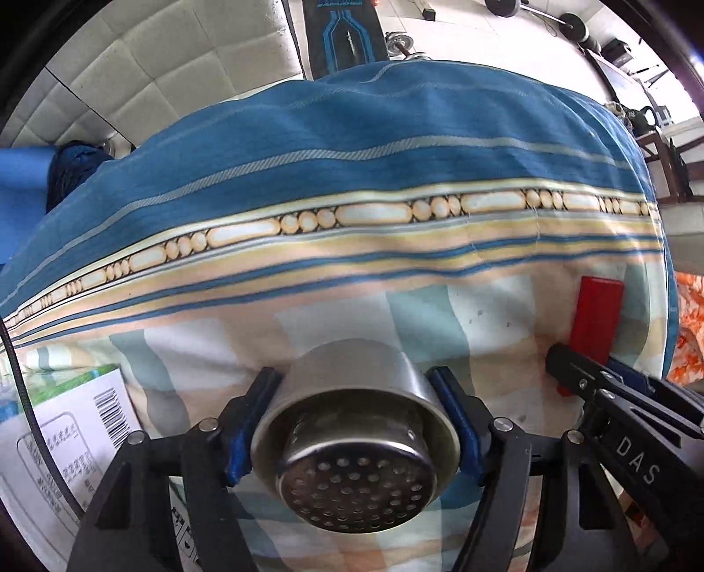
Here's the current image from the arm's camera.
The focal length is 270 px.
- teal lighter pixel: Not in frame.
